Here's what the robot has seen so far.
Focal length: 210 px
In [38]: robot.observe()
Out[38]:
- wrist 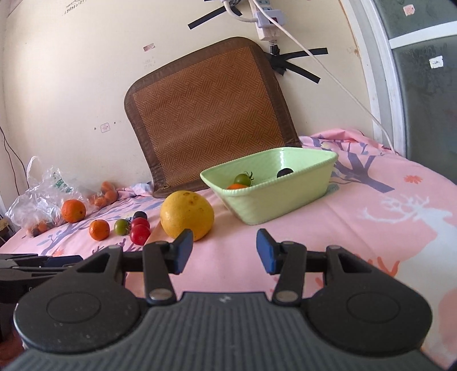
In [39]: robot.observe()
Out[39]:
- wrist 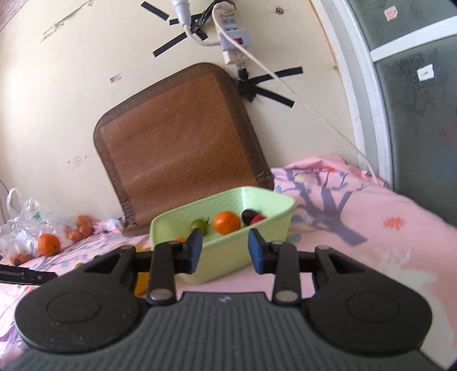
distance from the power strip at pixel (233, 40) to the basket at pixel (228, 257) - 0.365 meters
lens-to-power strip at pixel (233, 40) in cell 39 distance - 0.334 meters
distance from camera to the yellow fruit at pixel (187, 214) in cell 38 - 0.232 meters
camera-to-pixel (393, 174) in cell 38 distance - 0.254 meters
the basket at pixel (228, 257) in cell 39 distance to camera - 0.211 meters
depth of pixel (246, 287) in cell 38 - 0.161 meters
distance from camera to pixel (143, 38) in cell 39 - 0.431 meters
